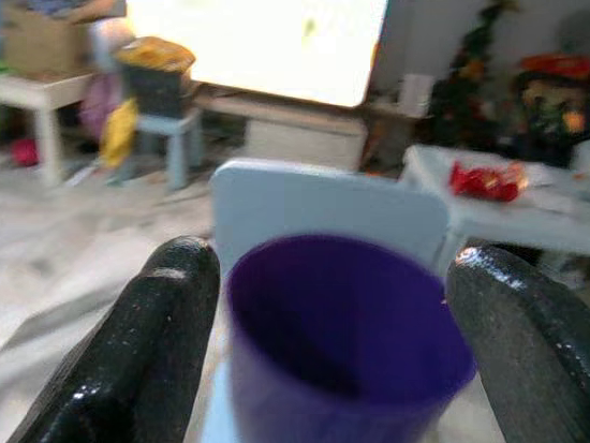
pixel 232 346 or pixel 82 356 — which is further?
pixel 232 346

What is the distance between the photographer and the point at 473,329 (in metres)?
0.091

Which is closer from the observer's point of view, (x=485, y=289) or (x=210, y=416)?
(x=485, y=289)

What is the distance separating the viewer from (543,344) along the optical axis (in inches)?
2.62

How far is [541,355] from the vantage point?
0.067 metres

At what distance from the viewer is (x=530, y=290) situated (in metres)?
0.075

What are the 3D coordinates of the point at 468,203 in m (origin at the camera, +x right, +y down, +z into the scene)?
(0.435, -0.047, 1.083)

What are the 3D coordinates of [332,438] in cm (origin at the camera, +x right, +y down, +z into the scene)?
(3.3, 19.3, 38.5)

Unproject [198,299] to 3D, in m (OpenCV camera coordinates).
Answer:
(-0.018, 0.015, 0.083)

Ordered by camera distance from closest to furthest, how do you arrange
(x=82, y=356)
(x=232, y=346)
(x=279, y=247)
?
1. (x=82, y=356)
2. (x=232, y=346)
3. (x=279, y=247)

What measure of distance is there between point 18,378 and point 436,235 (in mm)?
957

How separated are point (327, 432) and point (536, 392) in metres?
0.352

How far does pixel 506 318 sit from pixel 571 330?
0.014m

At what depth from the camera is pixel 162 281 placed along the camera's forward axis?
0.244 ft

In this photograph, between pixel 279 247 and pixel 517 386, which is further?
pixel 279 247

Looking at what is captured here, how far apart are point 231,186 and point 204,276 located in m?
0.573

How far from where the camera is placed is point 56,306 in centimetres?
118.5

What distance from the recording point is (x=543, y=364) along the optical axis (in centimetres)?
6.6

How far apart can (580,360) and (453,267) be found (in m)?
0.041

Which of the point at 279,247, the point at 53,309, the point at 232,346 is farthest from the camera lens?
the point at 53,309

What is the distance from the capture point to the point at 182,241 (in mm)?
93

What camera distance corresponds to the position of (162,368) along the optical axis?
0.065 meters
